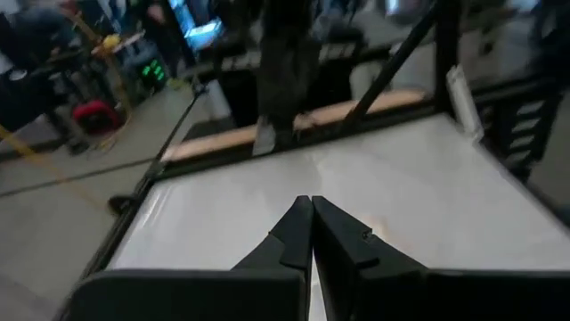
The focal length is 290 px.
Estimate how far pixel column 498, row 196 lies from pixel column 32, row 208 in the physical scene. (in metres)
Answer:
around 3.94 metres
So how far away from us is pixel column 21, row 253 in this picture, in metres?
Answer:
around 2.38 metres
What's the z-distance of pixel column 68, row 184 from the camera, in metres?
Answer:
around 3.21 metres
